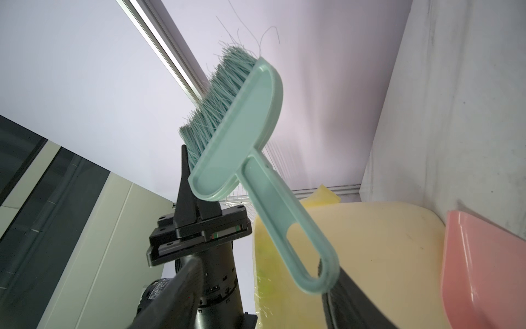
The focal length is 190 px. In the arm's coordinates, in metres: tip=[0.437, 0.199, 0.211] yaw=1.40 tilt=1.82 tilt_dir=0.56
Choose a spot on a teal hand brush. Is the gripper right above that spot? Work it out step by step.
Teal hand brush: at (227, 132)
Where the gripper would land: right of the picture
Offset right in the picture ≈ 0.026 m (measured in the arm's xy plane; from this camera angle, the point appears left of the landing spot)
Offset up in the picture ≈ -0.091 m
Picture right, in the arm's axes = (cos(yaw), sin(yaw)) = (cos(1.40), sin(1.40)) = (0.170, 0.985)
Picture up, in the arm's axes = (-sin(yaw), cos(yaw)) = (-0.985, 0.170)
Move = offset right × picture right + offset up × picture up = 0.026 × (0.170, 0.985) + (-0.091) × (-0.985, 0.170) = (0.094, 0.010) m
New position = tip + move = (0.437, 0.199) + (0.094, 0.010) = (0.531, 0.209) m
Length of the move = √(0.094² + 0.010²) = 0.095 m
Lined up (within 0.02 m)? 0.095 ≥ 0.02, so no
